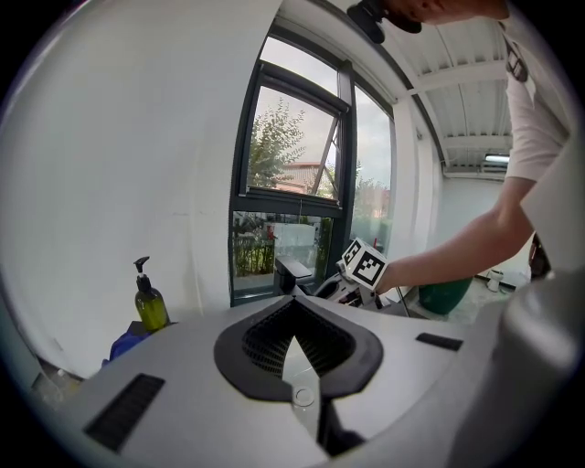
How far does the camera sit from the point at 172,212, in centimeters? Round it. 29 centimetres
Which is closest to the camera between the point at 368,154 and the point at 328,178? the point at 328,178
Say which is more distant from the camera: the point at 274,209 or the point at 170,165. the point at 274,209
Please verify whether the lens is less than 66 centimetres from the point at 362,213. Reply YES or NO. NO
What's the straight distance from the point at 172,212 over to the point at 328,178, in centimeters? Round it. 94 centimetres
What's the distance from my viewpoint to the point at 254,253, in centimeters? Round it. 90 centimetres
